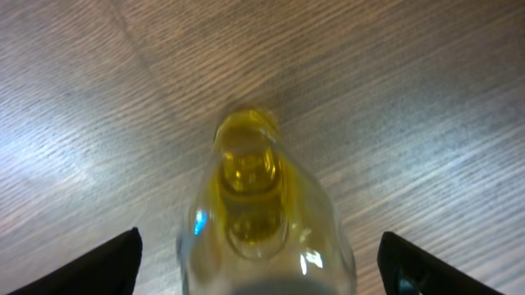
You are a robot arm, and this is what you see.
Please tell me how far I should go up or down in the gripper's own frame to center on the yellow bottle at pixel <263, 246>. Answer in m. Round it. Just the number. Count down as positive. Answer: 0.07
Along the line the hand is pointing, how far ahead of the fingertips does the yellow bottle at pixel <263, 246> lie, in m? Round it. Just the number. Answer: 0.07
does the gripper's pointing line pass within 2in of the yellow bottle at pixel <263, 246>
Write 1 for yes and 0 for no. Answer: 0
